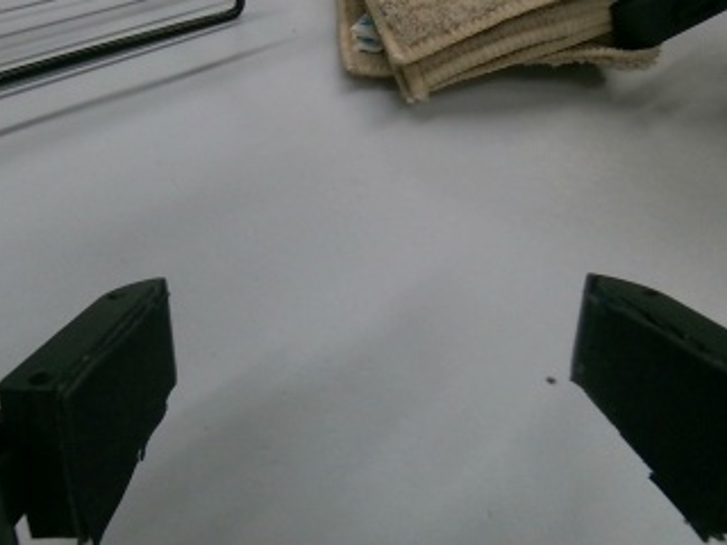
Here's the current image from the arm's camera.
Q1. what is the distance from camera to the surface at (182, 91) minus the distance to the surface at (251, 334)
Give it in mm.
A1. by 51 mm

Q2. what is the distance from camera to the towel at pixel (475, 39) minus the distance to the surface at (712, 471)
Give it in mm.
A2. by 126 mm

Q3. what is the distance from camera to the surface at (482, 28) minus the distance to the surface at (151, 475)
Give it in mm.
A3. by 79 mm

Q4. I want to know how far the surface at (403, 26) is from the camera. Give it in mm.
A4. About 195 mm.

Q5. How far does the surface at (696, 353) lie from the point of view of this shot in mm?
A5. That's 71 mm.

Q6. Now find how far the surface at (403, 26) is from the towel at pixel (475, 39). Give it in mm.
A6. Roughly 29 mm.

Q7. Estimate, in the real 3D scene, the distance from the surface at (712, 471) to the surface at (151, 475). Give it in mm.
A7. Roughly 106 mm in a straight line.

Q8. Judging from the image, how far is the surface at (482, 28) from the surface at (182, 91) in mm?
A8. Approximately 117 mm.

